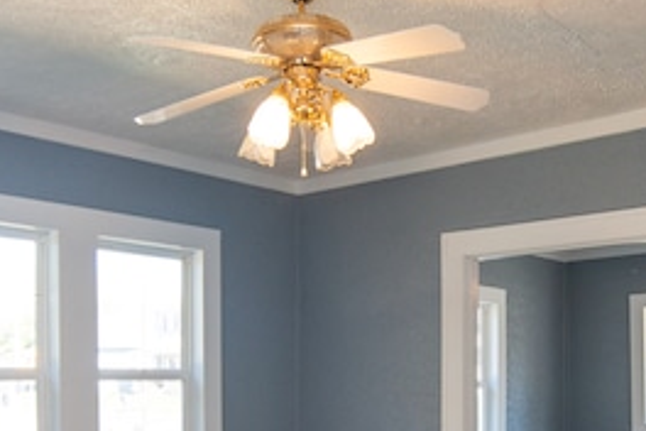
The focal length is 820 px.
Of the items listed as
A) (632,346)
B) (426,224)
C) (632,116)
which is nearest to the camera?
(632,116)

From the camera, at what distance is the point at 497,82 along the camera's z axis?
3.61 metres

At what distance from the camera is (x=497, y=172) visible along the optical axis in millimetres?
4526

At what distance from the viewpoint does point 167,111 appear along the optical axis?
2791mm

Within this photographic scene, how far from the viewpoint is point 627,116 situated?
4038mm

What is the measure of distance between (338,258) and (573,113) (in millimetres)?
1756

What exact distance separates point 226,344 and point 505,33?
262 cm

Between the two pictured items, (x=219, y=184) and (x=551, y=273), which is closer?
(x=219, y=184)

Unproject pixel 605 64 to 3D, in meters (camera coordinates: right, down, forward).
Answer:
(1.14, -0.59, 3.42)

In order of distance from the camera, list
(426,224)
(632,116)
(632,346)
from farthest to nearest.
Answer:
(632,346) → (426,224) → (632,116)

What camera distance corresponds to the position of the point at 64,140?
14.2 ft

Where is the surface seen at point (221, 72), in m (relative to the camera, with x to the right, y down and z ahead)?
(-0.41, -0.56, 3.46)

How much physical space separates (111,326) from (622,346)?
542 centimetres

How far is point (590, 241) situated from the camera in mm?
4150

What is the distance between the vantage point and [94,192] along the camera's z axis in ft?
14.5

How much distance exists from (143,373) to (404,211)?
178cm

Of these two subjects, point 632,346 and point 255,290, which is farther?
point 632,346

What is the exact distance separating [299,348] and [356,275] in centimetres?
66

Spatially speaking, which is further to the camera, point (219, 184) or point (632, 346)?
point (632, 346)

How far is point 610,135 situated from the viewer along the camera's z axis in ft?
13.5

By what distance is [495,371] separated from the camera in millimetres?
7310

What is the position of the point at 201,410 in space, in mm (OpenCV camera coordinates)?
(-713, 1149, 4714)

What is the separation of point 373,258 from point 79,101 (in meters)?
1.97
